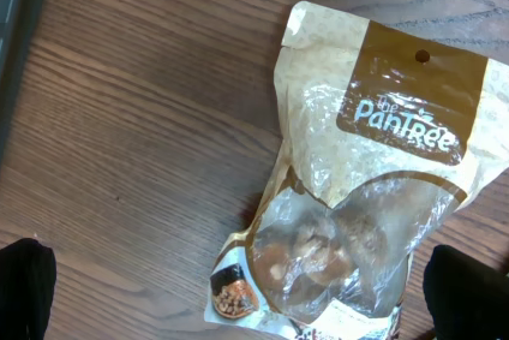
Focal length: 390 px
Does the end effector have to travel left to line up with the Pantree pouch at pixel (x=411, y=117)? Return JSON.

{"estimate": false}

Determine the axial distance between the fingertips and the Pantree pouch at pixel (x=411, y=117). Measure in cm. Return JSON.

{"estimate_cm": 12.2}

